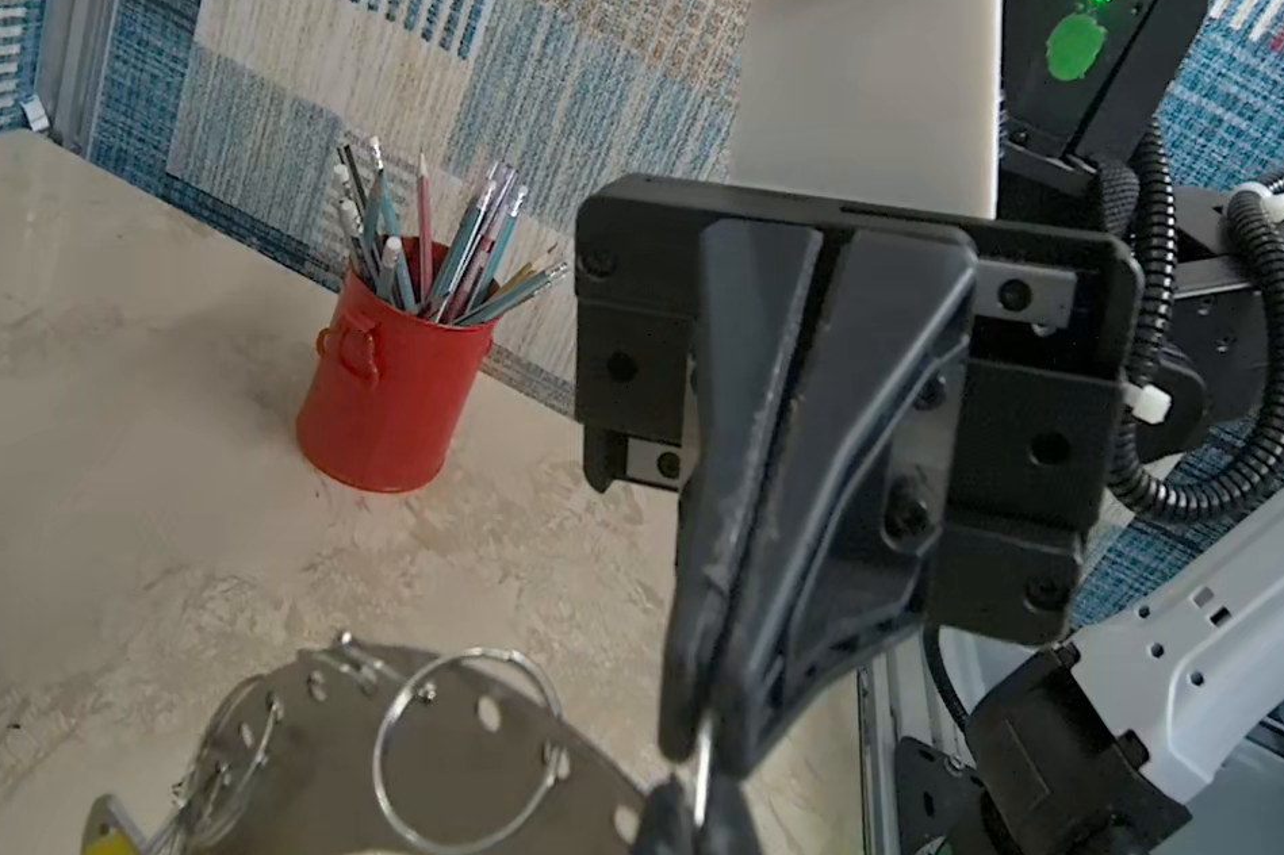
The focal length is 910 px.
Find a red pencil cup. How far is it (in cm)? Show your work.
Pixel: (394, 380)
Opposite edges: (316, 363), (457, 420)
Size in pixels = √((457 - 316)² + (420 - 363)²) = 152 px
Actual size ≈ 8.4 cm
Distance = focal length · actual size / size in pixels = 910 · 8.4 / 152 = 50.3 cm
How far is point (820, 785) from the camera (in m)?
0.510
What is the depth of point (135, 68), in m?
0.730
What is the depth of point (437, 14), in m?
0.677
